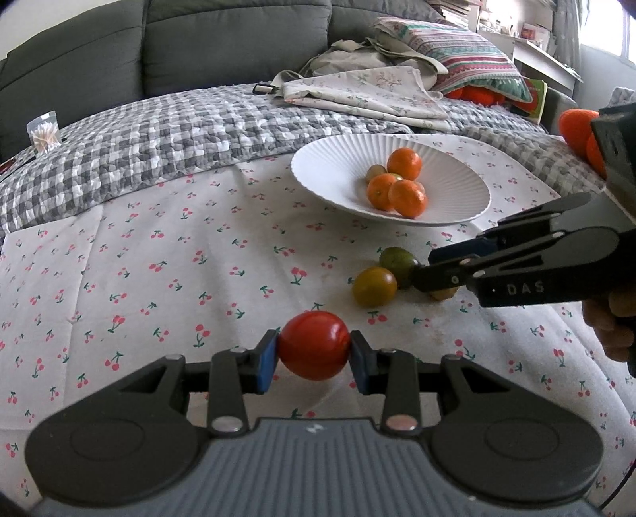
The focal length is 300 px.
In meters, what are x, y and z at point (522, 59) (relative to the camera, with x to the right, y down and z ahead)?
(1.060, -1.052, 0.929)

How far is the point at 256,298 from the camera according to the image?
0.695 feet

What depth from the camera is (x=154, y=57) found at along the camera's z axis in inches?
23.75

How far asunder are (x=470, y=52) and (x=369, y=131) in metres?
0.460

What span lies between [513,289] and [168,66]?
92.6 centimetres

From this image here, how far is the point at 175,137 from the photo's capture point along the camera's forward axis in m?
0.346

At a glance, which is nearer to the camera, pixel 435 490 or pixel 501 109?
pixel 435 490

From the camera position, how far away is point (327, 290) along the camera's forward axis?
220 mm

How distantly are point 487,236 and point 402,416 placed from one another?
0.178 meters

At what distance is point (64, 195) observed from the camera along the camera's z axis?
0.286 metres

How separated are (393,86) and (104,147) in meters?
0.555

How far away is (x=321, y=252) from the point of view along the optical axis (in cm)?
25.0

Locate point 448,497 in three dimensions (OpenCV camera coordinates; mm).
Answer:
(24, 41, 37)

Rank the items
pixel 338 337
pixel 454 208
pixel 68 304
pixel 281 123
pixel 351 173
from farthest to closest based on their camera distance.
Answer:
pixel 281 123 → pixel 351 173 → pixel 454 208 → pixel 68 304 → pixel 338 337

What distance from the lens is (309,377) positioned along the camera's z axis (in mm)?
134

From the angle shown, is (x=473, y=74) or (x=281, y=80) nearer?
(x=473, y=74)

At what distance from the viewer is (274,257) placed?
241mm
